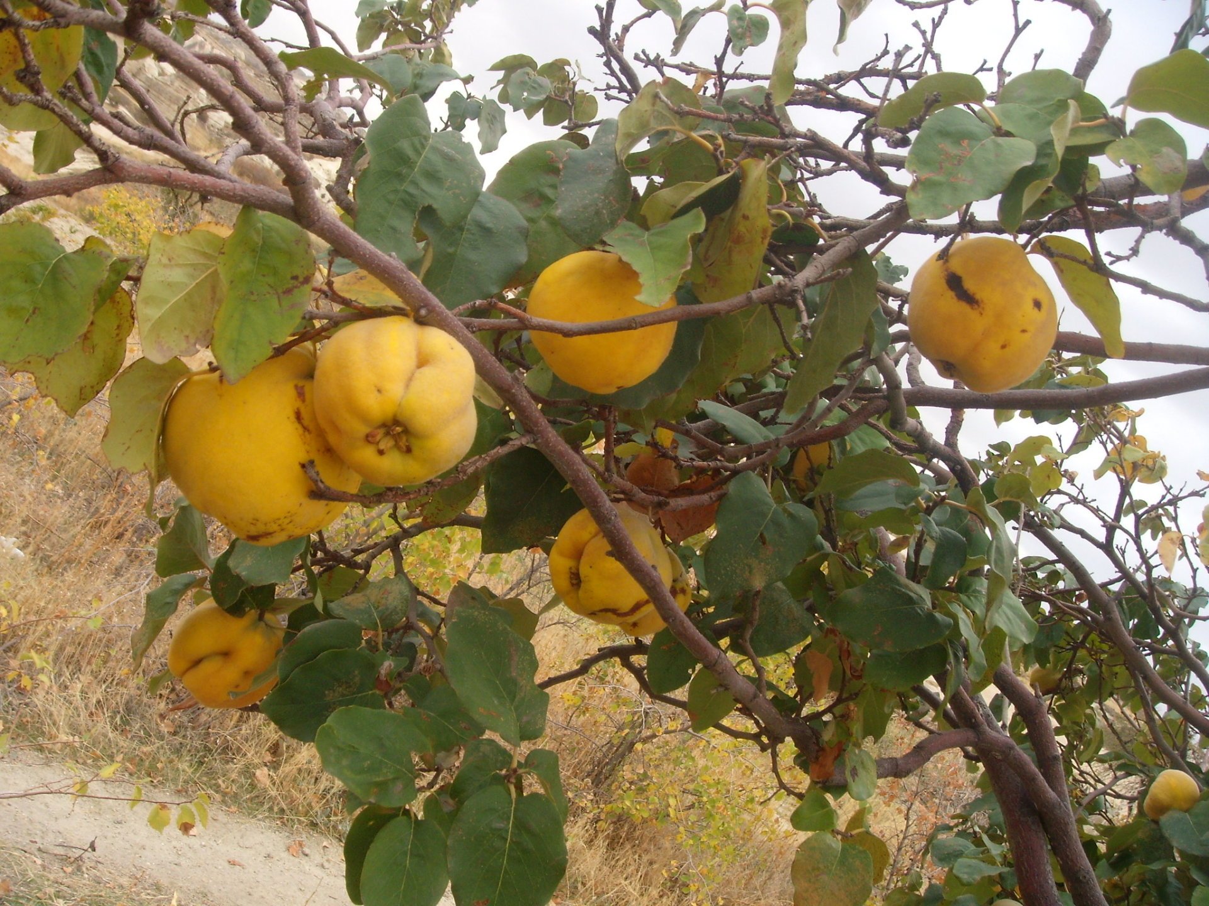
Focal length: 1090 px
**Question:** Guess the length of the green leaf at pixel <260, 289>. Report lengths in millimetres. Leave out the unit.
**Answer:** 77

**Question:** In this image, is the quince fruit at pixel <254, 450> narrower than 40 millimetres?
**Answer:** no

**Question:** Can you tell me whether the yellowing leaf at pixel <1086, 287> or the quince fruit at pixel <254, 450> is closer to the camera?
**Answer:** quince fruit

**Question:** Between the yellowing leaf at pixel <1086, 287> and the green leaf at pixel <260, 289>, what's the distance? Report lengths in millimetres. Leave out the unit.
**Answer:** 479

